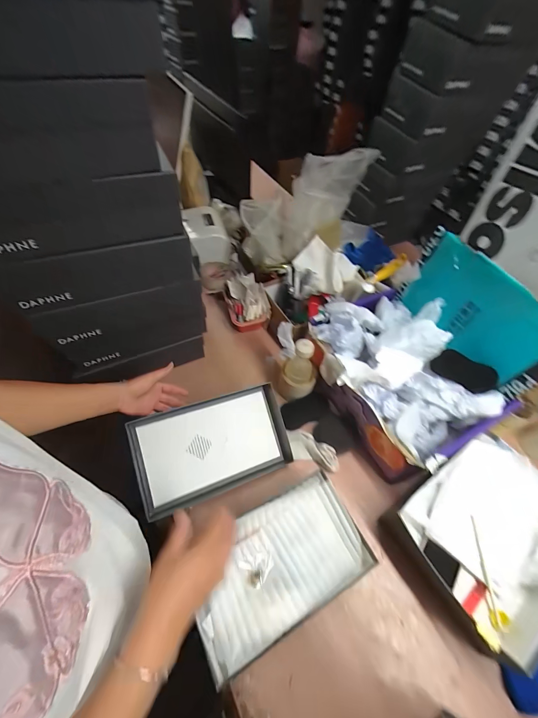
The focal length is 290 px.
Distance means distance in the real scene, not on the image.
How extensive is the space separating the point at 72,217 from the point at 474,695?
37.26 inches

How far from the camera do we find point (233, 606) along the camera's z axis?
44.4 centimetres

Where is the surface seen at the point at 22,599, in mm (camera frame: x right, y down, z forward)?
(-176, 172, 207)

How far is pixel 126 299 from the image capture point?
0.520 meters

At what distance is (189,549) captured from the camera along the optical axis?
1.187 ft

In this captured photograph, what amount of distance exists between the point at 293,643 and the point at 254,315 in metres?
0.685

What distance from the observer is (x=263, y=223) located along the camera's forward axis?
87.7cm

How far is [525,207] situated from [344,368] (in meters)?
0.421

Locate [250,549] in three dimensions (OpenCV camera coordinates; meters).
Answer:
(-0.032, 0.321, 0.488)

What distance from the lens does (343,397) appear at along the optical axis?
0.674 meters

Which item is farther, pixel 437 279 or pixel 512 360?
pixel 437 279

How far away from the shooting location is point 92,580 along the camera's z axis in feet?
0.969

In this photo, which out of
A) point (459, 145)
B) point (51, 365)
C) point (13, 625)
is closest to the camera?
point (13, 625)

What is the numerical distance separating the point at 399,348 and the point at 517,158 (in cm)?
37.1

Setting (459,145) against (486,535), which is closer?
(486,535)

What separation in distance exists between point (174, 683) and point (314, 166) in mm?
1601

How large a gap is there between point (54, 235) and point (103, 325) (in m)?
0.183

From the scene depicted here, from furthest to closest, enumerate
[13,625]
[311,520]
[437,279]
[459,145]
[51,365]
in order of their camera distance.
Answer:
[459,145] → [437,279] → [51,365] → [311,520] → [13,625]

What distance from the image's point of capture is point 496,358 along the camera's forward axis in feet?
2.033

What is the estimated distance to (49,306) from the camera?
0.477 m

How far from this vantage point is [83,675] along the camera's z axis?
251mm

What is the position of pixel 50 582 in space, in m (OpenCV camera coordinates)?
(-0.174, 0.179, 0.231)

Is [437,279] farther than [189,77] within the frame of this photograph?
No
